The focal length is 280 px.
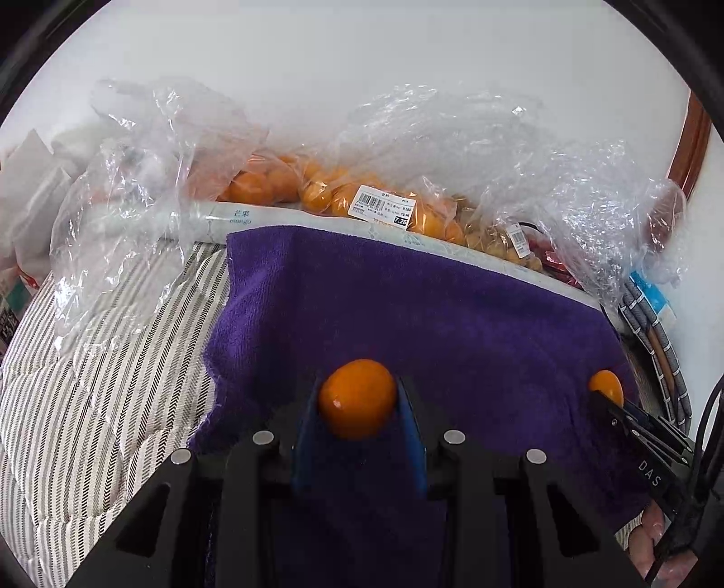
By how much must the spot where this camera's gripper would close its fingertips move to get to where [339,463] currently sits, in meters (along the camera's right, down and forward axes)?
(-0.009, 0.035, -0.014)

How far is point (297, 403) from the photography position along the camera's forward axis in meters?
0.094

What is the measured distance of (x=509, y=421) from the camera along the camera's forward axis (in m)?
0.149

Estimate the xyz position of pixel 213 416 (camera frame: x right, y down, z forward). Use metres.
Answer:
(-0.048, 0.034, 0.080)

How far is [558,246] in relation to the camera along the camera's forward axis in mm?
239

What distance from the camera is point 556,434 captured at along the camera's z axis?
0.146m

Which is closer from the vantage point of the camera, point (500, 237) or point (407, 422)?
point (407, 422)

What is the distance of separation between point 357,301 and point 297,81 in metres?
0.256

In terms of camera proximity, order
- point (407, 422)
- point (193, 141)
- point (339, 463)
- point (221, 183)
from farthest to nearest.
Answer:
point (221, 183) > point (193, 141) > point (339, 463) > point (407, 422)

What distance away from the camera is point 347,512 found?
0.102 meters

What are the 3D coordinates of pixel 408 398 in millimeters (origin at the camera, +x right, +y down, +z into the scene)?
(19, 31, 98)

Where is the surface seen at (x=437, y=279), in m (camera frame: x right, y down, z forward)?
(0.057, -0.024, 0.191)

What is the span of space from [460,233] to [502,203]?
0.072m

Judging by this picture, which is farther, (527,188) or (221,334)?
(527,188)

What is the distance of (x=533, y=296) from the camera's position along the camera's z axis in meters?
0.207

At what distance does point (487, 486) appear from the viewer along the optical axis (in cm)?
5.3

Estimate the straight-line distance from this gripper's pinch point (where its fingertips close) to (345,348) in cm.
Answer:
3.3

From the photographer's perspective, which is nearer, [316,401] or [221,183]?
[316,401]

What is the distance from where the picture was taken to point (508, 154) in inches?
9.98

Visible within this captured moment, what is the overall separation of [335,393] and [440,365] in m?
0.088

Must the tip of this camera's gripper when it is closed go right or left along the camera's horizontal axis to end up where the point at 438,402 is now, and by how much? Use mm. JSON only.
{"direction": "right", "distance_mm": 47}

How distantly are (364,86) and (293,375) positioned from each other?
0.286 metres

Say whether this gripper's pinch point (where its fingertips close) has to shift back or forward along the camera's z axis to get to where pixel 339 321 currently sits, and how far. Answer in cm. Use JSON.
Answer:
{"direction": "forward", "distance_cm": 3.6}

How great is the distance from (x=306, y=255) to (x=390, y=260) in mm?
56

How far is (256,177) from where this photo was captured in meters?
0.227

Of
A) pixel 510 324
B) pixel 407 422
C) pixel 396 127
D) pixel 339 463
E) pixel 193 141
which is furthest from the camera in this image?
pixel 396 127

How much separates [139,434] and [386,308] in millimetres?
168
